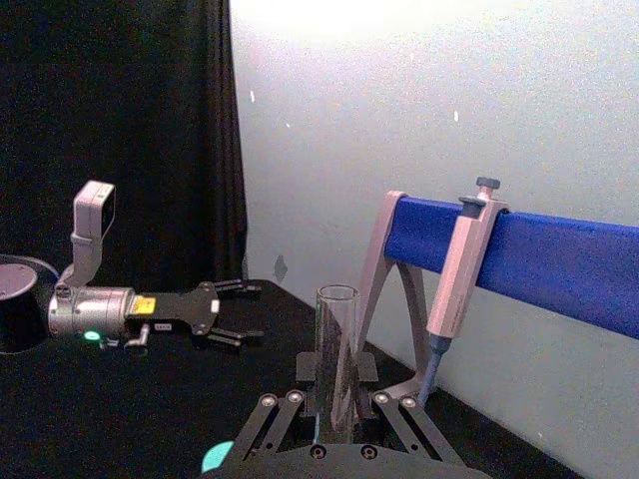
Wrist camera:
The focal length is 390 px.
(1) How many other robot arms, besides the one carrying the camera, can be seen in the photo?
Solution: Just one
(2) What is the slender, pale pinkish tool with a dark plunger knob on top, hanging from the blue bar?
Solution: It is a pipette.
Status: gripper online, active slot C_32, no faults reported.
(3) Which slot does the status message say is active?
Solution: C_32
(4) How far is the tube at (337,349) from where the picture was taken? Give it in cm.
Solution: 14.1
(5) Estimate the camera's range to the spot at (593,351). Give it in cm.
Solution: 38.0
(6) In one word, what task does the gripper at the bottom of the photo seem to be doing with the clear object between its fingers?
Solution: Holding
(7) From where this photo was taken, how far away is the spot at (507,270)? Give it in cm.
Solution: 31.5
